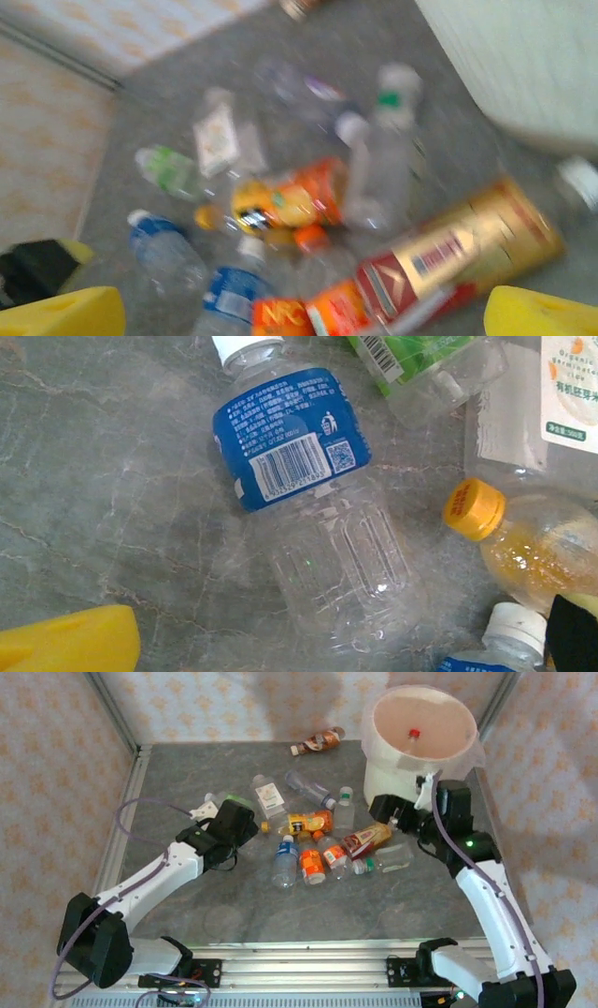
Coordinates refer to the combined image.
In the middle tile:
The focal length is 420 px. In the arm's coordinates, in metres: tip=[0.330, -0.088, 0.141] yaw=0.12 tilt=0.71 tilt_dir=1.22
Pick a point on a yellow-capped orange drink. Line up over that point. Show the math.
Yellow-capped orange drink: pixel (554, 551)
Going straight down, the gripper lands at: (251, 571)
Gap right in the picture ≈ 0.144 m
Gap up in the picture ≈ 0.009 m
Picture right, in the arm's axes = (cos(yaw), sin(yaw)) = (cos(0.12), sin(0.12)) = (0.993, 0.120)
Picture up, in the arm's axes = (-sin(yaw), cos(yaw)) = (-0.120, 0.993)
Move = gap right · picture right + gap up · picture up = 0.144 · (0.993, 0.120) + 0.009 · (-0.120, 0.993) = (0.142, 0.026) m
Goal = tip + move = (0.330, -0.088) + (0.142, 0.026) = (0.472, -0.062) m
Distance to move = √(0.142² + 0.026²) = 0.144 m
Lined up to begin with (within 0.02 m)? 0.144 ≥ 0.02, so no
